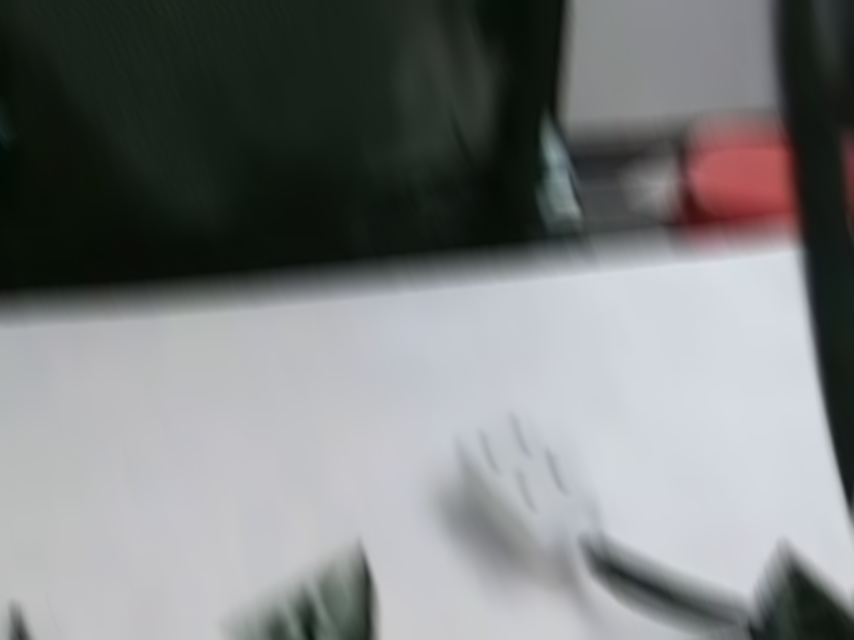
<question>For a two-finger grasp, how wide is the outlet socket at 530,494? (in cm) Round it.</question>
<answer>3 centimeters</answer>
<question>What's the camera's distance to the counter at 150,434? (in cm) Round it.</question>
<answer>40 centimeters</answer>
